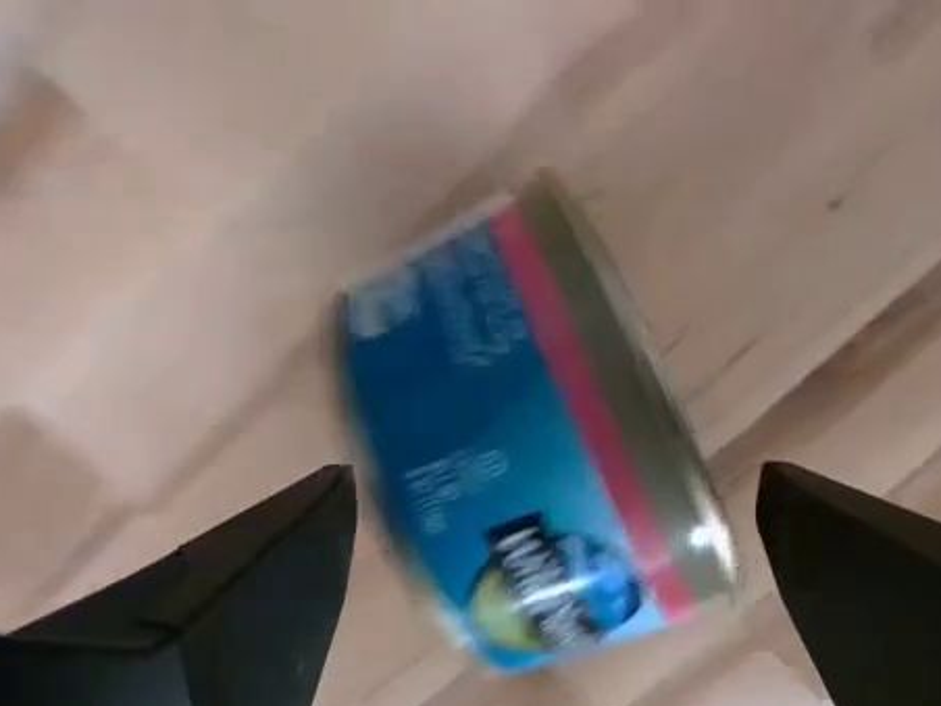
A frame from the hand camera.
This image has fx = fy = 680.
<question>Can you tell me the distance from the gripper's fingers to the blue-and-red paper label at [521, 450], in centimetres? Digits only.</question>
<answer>1.8</answer>
